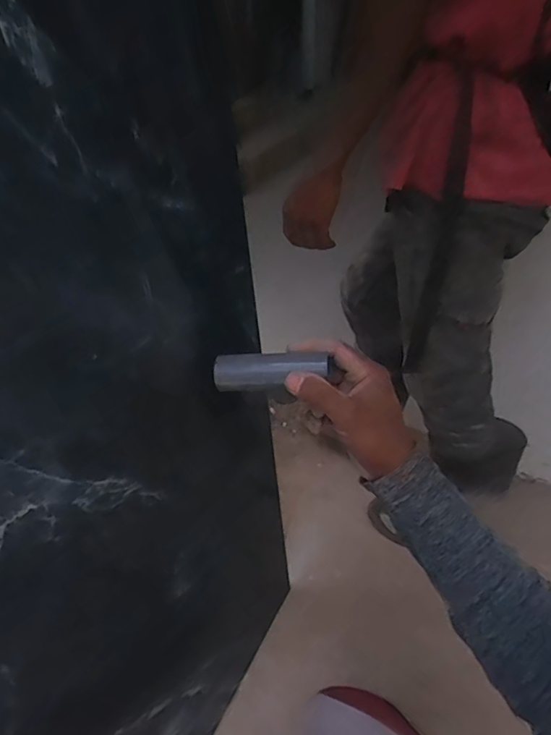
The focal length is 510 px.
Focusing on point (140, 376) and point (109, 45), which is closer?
point (109, 45)

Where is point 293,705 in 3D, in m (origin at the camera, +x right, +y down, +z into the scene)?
(0.032, 0.582, 0.877)

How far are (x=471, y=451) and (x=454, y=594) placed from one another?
1.537ft

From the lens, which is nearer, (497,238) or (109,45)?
(109,45)

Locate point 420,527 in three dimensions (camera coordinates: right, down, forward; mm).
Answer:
(121, 134, 425)

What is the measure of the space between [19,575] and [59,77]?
1.265 feet

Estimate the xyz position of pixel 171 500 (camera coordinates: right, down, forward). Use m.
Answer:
(-0.122, 0.156, 0.597)

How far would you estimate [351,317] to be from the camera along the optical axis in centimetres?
106.7

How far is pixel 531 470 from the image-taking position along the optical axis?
3.997ft

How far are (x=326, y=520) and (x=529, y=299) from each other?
60.9cm

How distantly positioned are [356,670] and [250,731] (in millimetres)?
206

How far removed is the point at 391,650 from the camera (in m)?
0.918

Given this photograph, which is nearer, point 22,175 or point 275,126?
point 22,175

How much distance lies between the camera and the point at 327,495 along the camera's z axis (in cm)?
113.9

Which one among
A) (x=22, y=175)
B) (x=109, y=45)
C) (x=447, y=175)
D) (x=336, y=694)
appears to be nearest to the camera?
(x=22, y=175)

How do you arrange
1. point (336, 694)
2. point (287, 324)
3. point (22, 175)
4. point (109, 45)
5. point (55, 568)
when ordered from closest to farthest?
point (22, 175) < point (109, 45) < point (55, 568) < point (336, 694) < point (287, 324)

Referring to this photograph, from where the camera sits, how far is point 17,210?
0.354 metres

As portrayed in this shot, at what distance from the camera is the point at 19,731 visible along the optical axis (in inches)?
17.67

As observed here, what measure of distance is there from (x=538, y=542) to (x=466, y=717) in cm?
39.9

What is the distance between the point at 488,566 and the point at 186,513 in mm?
362

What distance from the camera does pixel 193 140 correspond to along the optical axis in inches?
19.72

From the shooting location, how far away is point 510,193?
2.210 ft

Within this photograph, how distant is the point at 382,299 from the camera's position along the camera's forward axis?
972 millimetres
